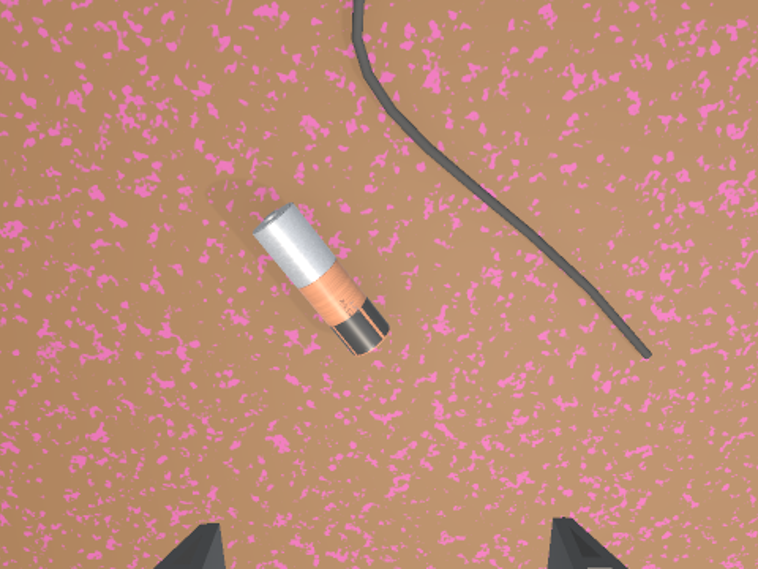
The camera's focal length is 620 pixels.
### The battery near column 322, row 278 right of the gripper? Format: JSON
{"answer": false}

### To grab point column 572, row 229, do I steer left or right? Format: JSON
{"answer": "right"}

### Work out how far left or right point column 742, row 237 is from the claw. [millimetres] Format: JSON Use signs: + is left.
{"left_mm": -160}

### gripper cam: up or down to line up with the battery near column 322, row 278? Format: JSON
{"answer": "up"}

